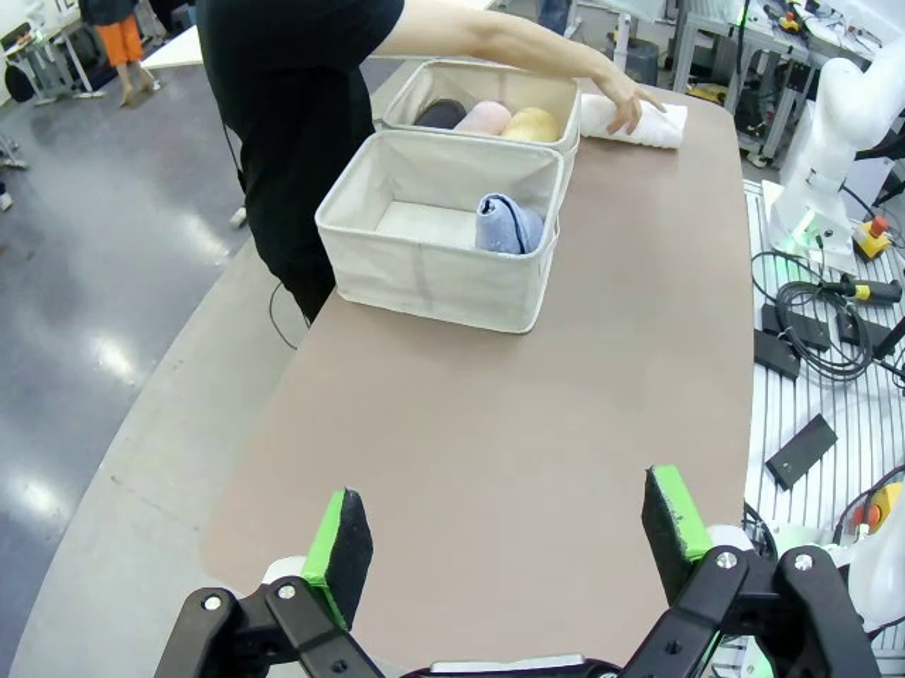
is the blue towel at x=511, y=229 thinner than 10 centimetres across Yes.
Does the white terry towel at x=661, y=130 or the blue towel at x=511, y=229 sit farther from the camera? white terry towel
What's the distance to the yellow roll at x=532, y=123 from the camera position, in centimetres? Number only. 79.5
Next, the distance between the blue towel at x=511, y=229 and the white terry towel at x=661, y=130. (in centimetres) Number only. 49.2
